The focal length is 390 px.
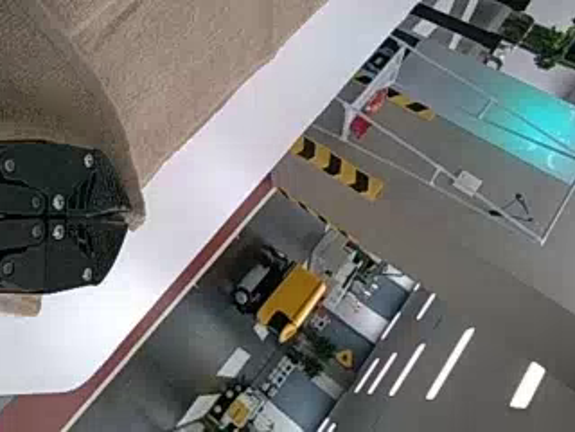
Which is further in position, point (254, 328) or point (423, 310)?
point (423, 310)

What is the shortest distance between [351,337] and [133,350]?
1201.0cm

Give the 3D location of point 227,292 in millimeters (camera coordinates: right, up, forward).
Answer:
(-638, -801, 4063)

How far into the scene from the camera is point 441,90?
8.129ft

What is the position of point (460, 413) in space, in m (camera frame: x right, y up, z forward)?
(1.956, -2.235, 4.567)

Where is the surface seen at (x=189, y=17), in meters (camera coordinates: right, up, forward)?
(-0.083, 0.168, 0.323)

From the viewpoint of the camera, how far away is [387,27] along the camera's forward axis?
75.7 centimetres

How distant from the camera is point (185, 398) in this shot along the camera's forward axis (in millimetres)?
5318

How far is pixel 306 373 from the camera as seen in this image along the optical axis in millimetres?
14349

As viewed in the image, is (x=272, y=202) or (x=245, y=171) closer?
(x=245, y=171)

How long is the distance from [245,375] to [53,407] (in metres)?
7.19

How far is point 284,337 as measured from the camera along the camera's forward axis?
3.97 m

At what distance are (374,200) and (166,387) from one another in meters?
3.25

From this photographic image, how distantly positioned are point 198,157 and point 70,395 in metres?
2.62

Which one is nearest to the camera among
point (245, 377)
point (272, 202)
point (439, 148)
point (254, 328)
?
point (439, 148)

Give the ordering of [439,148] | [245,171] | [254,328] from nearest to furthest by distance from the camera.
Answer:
[245,171]
[439,148]
[254,328]

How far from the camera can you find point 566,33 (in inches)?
361.53

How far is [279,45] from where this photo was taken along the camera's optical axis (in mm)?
461

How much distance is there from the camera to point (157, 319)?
9.459ft

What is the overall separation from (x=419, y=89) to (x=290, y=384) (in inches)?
538.19

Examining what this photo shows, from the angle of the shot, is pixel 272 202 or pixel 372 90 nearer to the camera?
pixel 372 90

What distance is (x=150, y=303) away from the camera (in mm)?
578

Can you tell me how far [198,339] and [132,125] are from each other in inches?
163.96
